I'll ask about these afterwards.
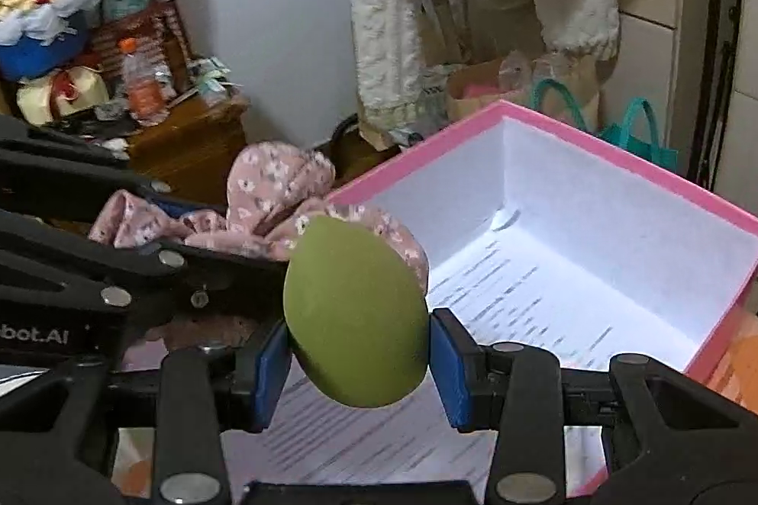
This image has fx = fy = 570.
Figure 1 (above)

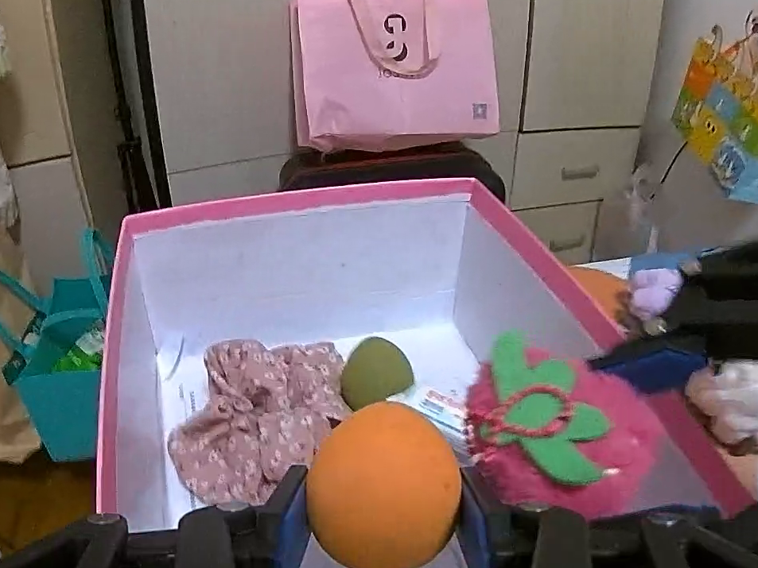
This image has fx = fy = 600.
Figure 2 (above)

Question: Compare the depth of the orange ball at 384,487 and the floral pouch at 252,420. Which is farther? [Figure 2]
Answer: Seen from the camera, of the orange ball at 384,487 and the floral pouch at 252,420 the further one is the floral pouch.

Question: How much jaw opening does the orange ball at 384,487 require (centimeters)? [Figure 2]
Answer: A grasp on the orange ball at 384,487 requires a jaw opening of about 4.0cm.

